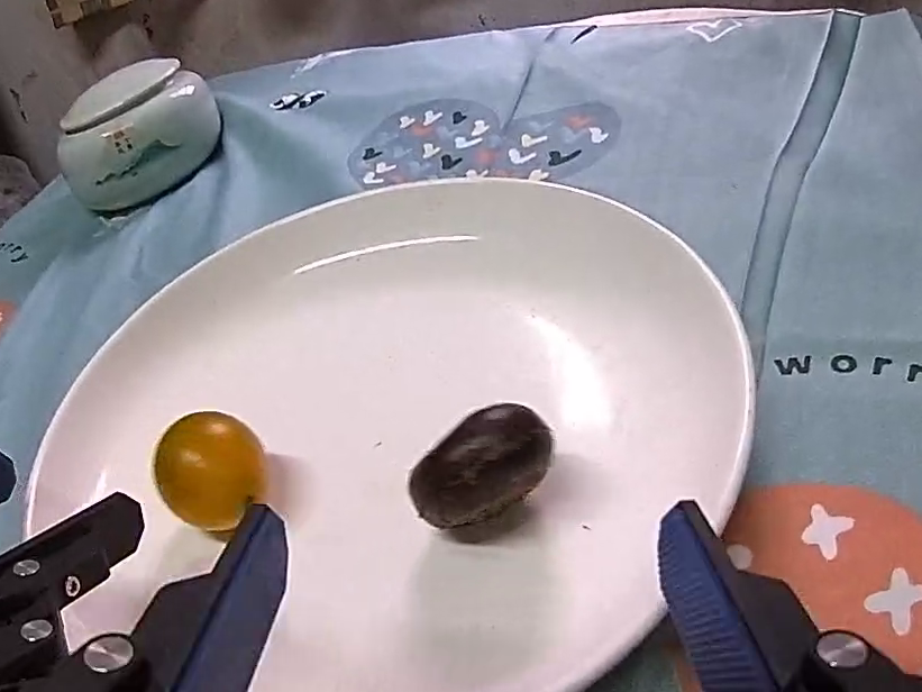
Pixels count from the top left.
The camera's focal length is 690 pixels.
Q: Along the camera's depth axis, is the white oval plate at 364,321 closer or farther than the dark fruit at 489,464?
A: farther
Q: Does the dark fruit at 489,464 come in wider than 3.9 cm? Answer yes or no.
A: no
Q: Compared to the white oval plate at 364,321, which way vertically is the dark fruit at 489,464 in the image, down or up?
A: down
